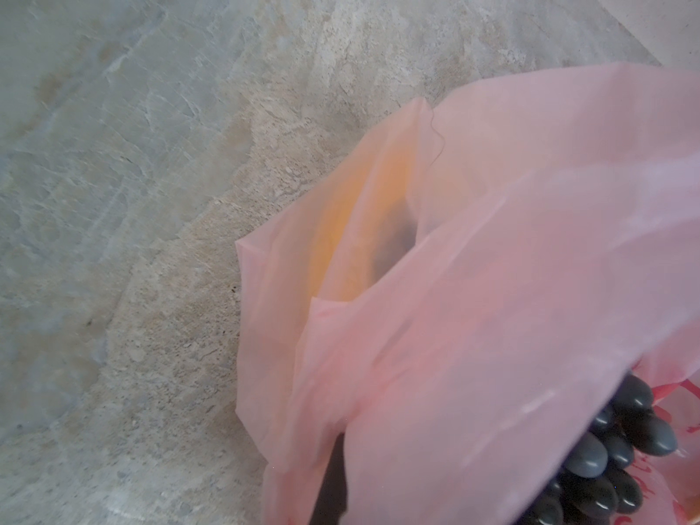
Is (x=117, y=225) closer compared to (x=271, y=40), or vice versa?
(x=117, y=225)

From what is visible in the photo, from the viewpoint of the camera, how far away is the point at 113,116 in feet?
0.442

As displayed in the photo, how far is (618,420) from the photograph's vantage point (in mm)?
147

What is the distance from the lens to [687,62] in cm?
36.5

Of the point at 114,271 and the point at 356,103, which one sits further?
the point at 356,103

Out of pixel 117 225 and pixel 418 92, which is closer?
pixel 117 225

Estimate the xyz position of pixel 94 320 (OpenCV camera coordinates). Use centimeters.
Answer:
(-10.2, 2.2, 11.8)

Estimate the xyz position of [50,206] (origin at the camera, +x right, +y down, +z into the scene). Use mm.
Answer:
(-120, -21, 120)

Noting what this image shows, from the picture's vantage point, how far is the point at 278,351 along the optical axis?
13.7 centimetres

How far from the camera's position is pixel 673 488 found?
0.505ft

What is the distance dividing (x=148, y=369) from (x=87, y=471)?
3.8 cm

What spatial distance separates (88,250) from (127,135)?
51 millimetres

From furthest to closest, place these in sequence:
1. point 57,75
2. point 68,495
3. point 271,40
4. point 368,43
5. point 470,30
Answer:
1. point 470,30
2. point 368,43
3. point 271,40
4. point 57,75
5. point 68,495

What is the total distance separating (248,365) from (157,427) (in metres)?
0.040

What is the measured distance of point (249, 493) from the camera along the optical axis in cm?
12.4

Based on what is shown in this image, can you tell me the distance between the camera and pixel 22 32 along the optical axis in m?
0.128

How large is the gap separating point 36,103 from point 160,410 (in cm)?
12.9

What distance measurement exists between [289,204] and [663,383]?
0.227m

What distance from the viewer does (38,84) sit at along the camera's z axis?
0.127 m

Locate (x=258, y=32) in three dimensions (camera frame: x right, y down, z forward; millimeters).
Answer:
(-50, -118, 168)

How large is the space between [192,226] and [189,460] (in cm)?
9.4

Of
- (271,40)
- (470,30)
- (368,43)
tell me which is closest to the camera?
(271,40)

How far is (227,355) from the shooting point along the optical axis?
13.2 centimetres
